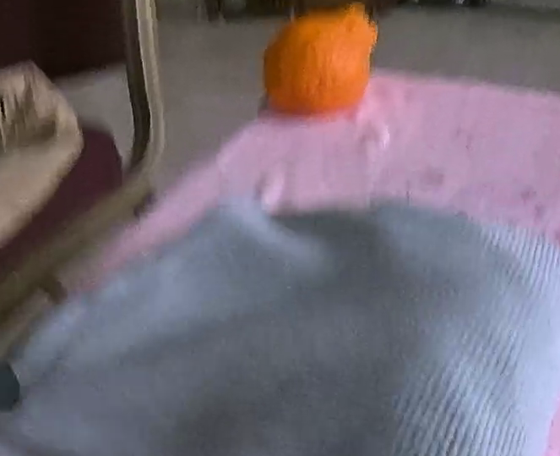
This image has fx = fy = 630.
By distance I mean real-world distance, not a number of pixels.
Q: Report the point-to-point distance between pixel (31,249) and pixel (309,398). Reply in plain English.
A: Estimated: 31.6 cm.
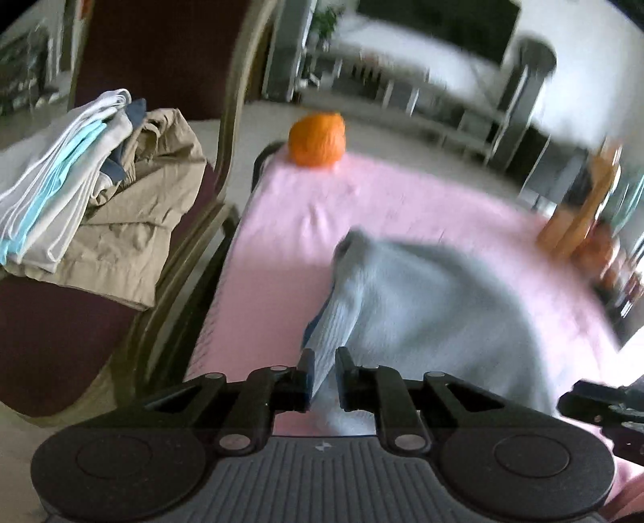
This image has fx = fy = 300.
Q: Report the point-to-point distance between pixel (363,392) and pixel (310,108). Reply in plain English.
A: Estimated: 242.0 cm.
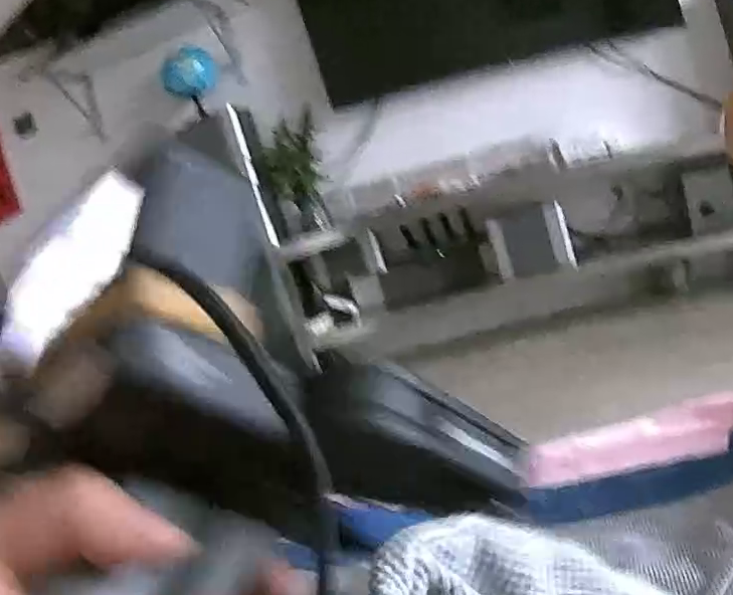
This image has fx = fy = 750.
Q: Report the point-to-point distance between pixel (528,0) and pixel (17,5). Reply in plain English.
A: Estimated: 192.6 cm.
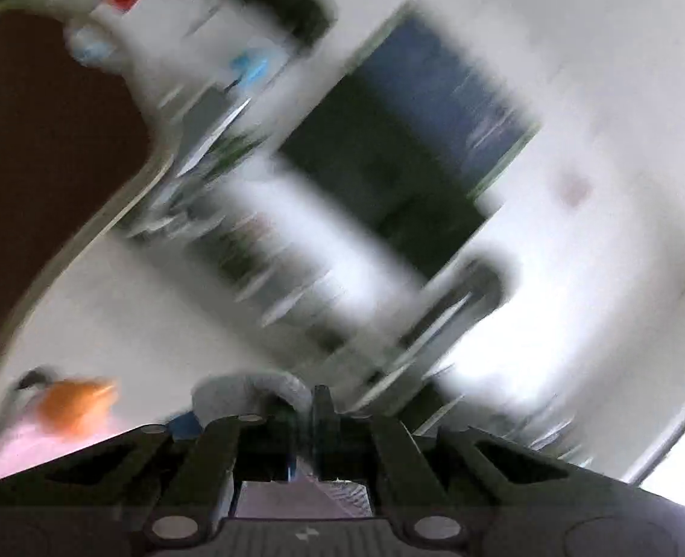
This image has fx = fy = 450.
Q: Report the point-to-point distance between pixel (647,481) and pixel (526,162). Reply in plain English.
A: Estimated: 246.4 cm.
